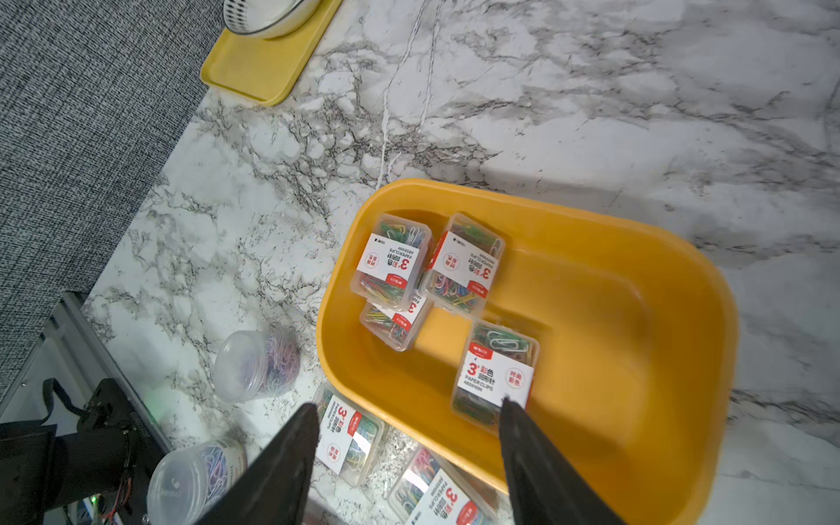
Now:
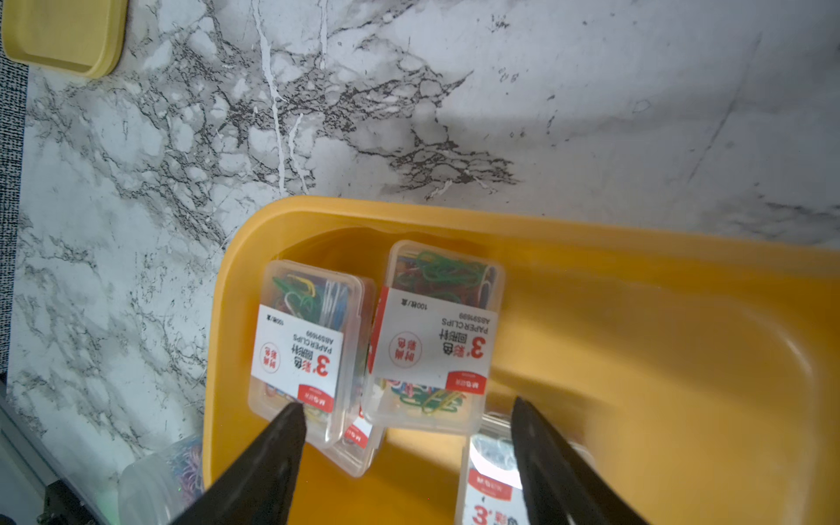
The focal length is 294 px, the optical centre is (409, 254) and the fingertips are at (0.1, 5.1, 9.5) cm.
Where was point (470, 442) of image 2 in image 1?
[473, 327]
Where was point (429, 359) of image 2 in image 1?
[461, 270]
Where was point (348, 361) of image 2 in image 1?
[418, 265]
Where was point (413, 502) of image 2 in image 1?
[425, 384]
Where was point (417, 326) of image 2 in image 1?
[458, 252]
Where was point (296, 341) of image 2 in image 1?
[390, 252]
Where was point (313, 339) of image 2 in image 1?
[402, 251]
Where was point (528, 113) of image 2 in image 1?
[528, 175]
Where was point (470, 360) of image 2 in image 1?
[481, 278]
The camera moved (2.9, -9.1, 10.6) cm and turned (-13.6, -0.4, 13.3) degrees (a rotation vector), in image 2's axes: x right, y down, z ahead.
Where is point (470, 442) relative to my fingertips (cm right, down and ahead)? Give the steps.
Same point in image 1: (473, 327)
Lens distortion: small
With the camera's turn undone = (473, 327) rotated by (13.6, 0.4, -13.3) degrees = (480, 240)
Disparity in y = 240 - 442 = -202 px
Pixels from centre = 240 - 254 = -14 px
Depth = (focal length × move down - pixels from centre × move ahead) / disparity = (294 × (-9.1) - (-14) × 10.6) / (-202) = (-2675.4 - (-148.4)) / (-202) = -2527 / (-202) = 12.5 cm
Right of the camera ≈ 2.6 cm
Down from the camera ≈ 7.4 cm
Offset = (right, down, depth) - fingertips = (2.6, 7.4, 12.5) - (0.1, 5.1, 9.5) = (2.5, 2.3, 3.0) cm
Between the fingers? no
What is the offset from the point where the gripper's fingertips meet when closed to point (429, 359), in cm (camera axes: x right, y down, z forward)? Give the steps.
Same point in image 1: (461, 270)
Lens distortion: small
With the camera's turn undone = (461, 270) rotated by (13.6, 0.4, -13.3) degrees = (458, 187)
Disparity in y = 187 - 359 = -172 px
Pixels from centre = 187 - 254 = -67 px
Depth = (focal length × move down - pixels from centre × move ahead) / disparity = (294 × (-9.1) - (-67) × 10.6) / (-172) = (-2675.4 - (-710.2)) / (-172) = -1965.2 / (-172) = 11.4 cm
Right of the camera ≈ 0.8 cm
Down from the camera ≈ 3.8 cm
Offset = (right, down, depth) - fingertips = (0.8, 3.8, 11.4) - (0.1, 5.1, 9.5) = (0.7, -1.3, 1.9) cm
Between the fingers? no
